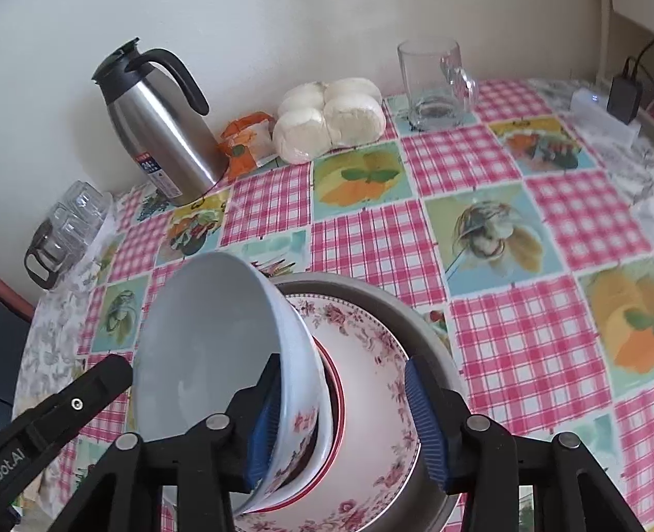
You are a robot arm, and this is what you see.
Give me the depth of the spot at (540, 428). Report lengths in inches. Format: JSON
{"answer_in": 6.9}
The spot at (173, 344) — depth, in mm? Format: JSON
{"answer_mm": 155}
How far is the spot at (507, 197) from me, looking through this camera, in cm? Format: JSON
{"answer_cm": 29.5}
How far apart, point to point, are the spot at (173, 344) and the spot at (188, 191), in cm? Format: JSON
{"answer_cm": 38.1}
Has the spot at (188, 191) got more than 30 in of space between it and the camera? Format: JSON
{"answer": false}
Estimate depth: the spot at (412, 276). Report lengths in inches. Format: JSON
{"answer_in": 11.2}
